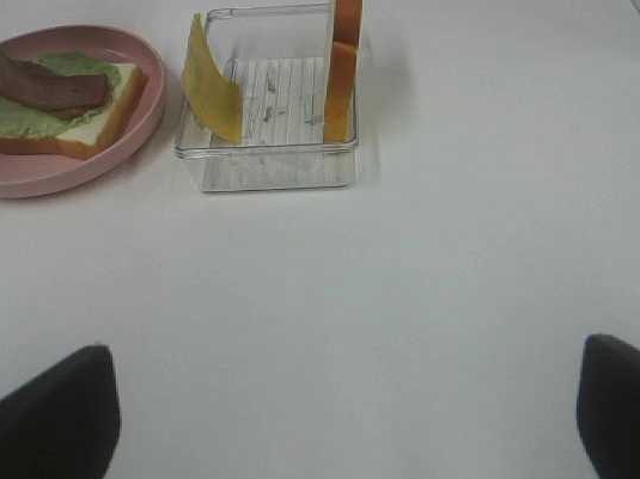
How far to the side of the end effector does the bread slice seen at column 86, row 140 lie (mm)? 195 mm left
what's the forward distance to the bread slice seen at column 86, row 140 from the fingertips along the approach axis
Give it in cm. Approximately 37.3 cm
